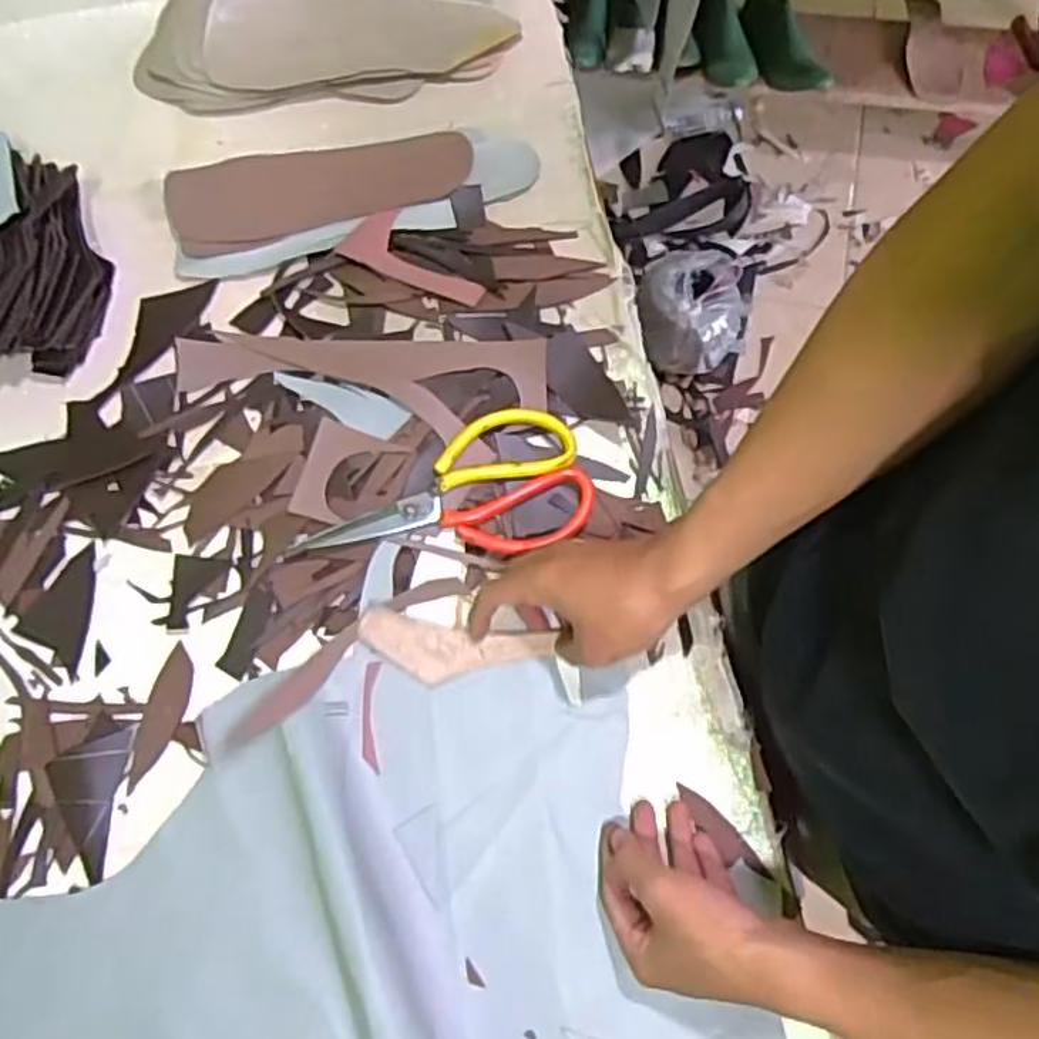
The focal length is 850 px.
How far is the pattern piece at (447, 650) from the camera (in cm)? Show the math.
Edge pixels: (358, 624), (555, 653)
True size across the line of sight: about 13.7 cm
Apparent size = sqrt((555 - 358)^2 + (653 - 624)^2) = 199 px
Depth = focal length * true size / apparent size = 850 * 13.7 / 199 = 58.5 cm
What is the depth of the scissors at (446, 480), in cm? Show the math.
Edge pixels: (310, 536), (573, 536)
True size across the line of sight: about 18.9 cm
Apparent size = 573 - 310 = 263 px
Depth = focal length * true size / apparent size = 850 * 18.9 / 263 = 61.1 cm
